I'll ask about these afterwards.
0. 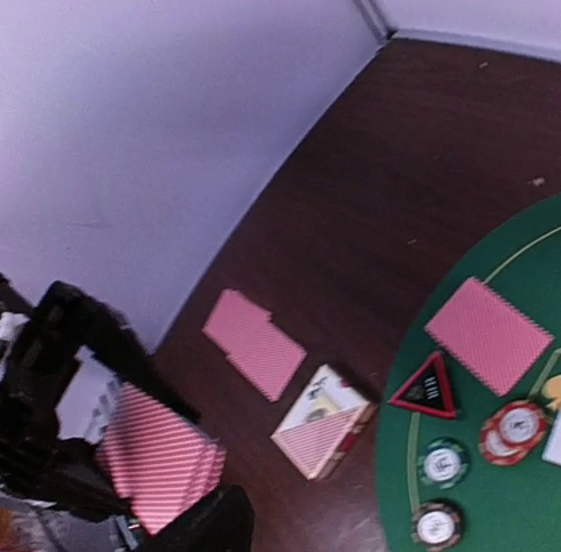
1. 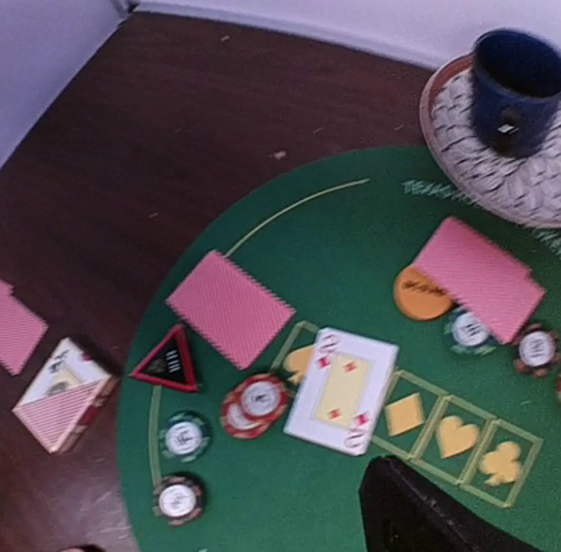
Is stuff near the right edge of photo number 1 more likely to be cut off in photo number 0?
yes
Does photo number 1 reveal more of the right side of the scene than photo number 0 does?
yes
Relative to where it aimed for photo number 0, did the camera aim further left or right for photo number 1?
right
